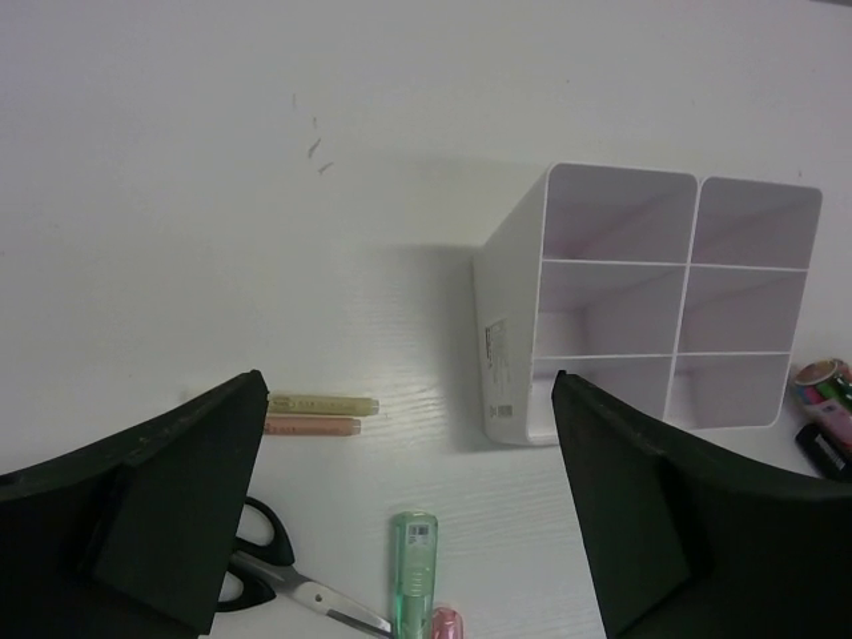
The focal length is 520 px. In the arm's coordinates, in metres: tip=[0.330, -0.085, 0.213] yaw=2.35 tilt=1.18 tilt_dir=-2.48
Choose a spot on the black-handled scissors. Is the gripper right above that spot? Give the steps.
Black-handled scissors: pixel (264, 571)
Going straight down, the gripper lands at: (335, 437)
Gap right in the image ≈ -0.039 m
Gap up in the image ≈ -0.079 m
Image right, in the arm's axes = (cos(yaw), sin(yaw)) = (cos(2.35), sin(2.35)) = (-0.703, 0.711)
Image up, in the arm's axes = (-sin(yaw), cos(yaw)) = (-0.711, -0.703)
Move = gap right × image right + gap up × image up = -0.039 × (-0.703, 0.711) + (-0.079) × (-0.711, -0.703) = (0.084, 0.028) m
New position = tip + move = (0.330, -0.085) + (0.084, 0.028) = (0.414, -0.057) m
Distance to move = √(0.084² + 0.028²) = 0.089 m
Lined up (within 0.02 m)? 0.089 ≥ 0.02, so no
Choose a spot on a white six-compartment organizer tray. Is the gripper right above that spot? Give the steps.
White six-compartment organizer tray: pixel (648, 282)
Going straight down, the gripper lands at: (335, 437)
Gap right in the image ≈ 0.185 m
Gap up in the image ≈ 0.092 m
Image right, in the arm's axes = (cos(yaw), sin(yaw)) = (cos(2.35), sin(2.35)) = (-0.703, 0.711)
Image up, in the arm's axes = (-sin(yaw), cos(yaw)) = (-0.711, -0.703)
Move = gap right × image right + gap up × image up = 0.185 × (-0.703, 0.711) + 0.092 × (-0.711, -0.703) = (-0.195, 0.067) m
New position = tip + move = (0.330, -0.085) + (-0.195, 0.067) = (0.135, -0.018) m
Distance to move = √((-0.195)² + 0.067²) = 0.206 m
Lined up (within 0.02 m)? 0.206 ≥ 0.02, so no
